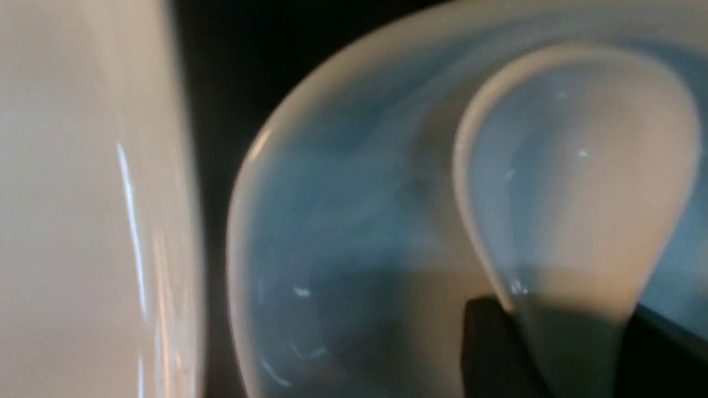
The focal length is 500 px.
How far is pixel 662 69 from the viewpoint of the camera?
0.109 metres

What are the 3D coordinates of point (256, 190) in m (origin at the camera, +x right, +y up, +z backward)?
(-0.026, 0.004, -0.121)

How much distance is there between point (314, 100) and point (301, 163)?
1.5cm

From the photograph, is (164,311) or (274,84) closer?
(274,84)

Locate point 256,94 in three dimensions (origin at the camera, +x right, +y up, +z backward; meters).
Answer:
(-0.024, 0.025, -0.112)

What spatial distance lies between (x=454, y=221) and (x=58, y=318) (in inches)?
4.38

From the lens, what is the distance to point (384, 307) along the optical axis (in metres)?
0.131

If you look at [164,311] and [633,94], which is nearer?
[633,94]

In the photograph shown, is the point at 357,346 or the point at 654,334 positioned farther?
the point at 357,346

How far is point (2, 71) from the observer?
0.109 meters

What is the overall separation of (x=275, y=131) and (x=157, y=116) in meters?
0.028

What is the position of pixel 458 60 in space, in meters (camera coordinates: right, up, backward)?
(0.021, 0.033, -0.112)

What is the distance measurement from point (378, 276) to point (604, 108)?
6.6cm

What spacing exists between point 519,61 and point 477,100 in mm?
12

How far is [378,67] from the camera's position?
0.364 feet

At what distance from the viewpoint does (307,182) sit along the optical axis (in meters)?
0.121

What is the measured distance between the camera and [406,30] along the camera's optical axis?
0.107 meters

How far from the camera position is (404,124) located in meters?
0.117

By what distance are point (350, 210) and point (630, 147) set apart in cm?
6.6

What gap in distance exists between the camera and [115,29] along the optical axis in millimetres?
108

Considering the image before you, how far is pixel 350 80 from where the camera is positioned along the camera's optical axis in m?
0.112
